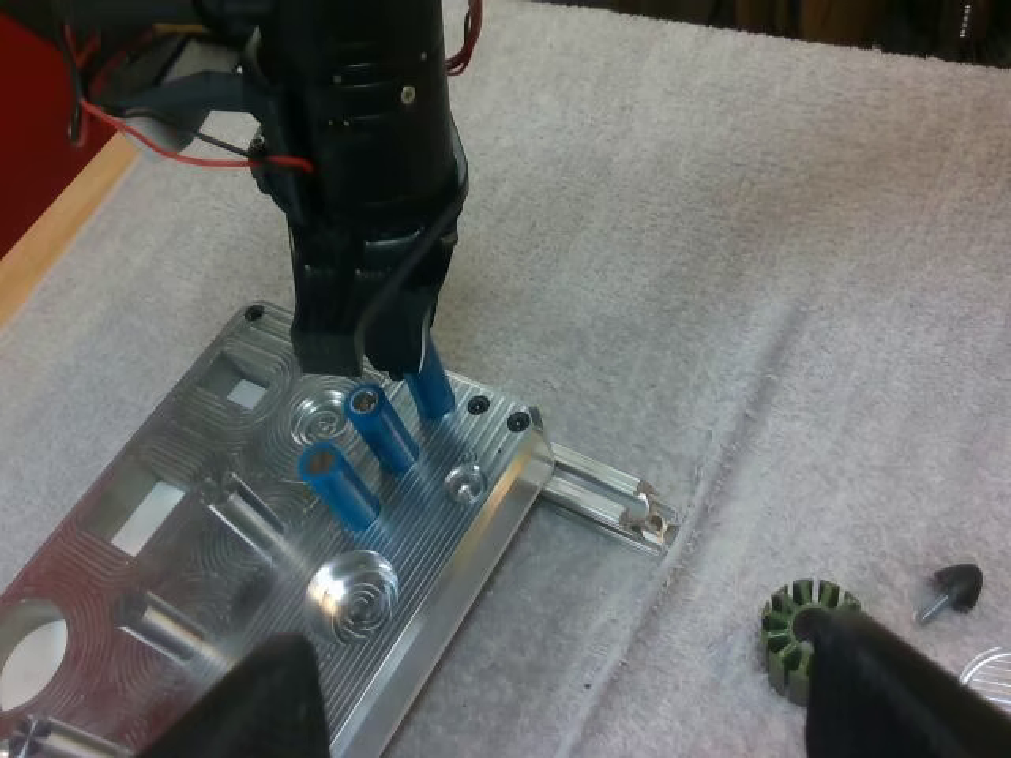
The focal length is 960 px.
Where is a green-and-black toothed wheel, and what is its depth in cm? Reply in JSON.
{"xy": [787, 651], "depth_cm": 37.2}
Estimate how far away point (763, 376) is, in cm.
48.1
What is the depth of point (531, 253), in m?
0.558
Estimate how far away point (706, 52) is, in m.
0.617
